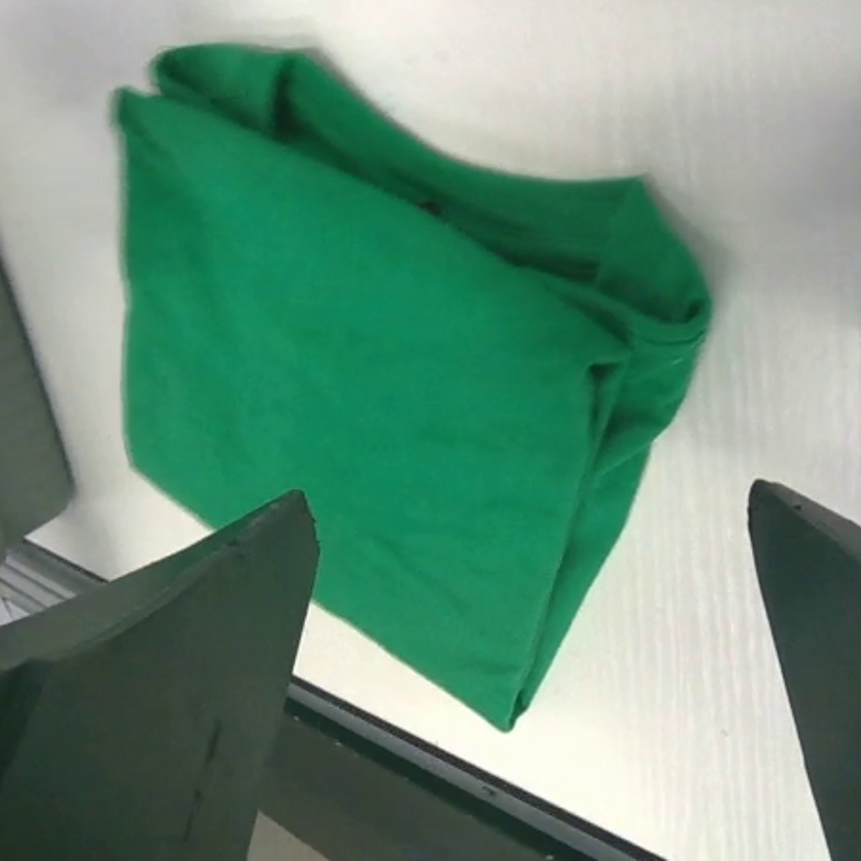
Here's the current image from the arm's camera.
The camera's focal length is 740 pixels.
In the left-right direction, the green t-shirt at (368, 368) is displaced from the claw by 5.9cm to the left.
The fingertips would come level with the green t-shirt after a forward move of 10.5cm.
